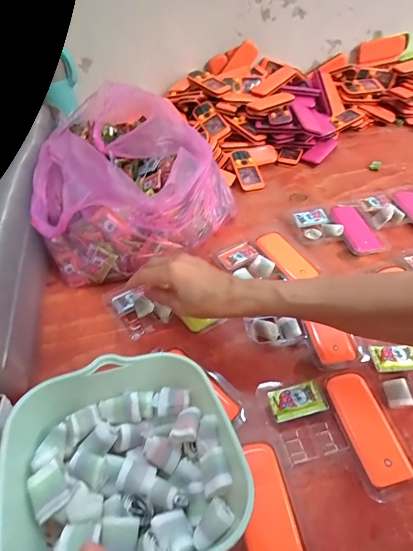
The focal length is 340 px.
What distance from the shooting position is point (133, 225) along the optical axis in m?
0.460

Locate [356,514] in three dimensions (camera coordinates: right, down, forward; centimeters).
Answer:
(13.4, 21.3, 30.6)

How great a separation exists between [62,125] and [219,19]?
46.1cm

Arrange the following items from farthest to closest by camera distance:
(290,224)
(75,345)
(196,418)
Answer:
(290,224) > (75,345) > (196,418)

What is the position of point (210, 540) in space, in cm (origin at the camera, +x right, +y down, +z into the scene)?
(0.2, 17.8, 23.0)

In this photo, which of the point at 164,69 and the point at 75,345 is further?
the point at 164,69

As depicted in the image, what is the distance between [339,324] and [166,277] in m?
0.181

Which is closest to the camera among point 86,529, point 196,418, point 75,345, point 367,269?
point 86,529

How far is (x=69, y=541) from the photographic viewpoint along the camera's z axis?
8.79 inches

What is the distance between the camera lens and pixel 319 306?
0.330 meters

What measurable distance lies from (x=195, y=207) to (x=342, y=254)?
0.799 ft

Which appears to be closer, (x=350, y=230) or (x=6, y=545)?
(x=6, y=545)

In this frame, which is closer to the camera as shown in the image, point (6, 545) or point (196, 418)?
point (6, 545)

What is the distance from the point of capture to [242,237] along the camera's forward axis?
0.566 meters

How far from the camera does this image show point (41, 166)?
501mm

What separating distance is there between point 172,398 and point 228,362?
0.117 m

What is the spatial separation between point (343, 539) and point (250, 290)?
0.751 ft

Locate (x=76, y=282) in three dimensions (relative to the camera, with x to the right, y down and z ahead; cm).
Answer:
(-18.7, 0.9, 49.1)

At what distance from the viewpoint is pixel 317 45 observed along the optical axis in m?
0.841

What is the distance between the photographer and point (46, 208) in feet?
1.621

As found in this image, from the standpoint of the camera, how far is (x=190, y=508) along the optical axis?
0.848 feet

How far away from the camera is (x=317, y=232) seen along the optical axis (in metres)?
0.529

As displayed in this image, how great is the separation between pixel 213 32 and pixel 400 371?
32.49 inches
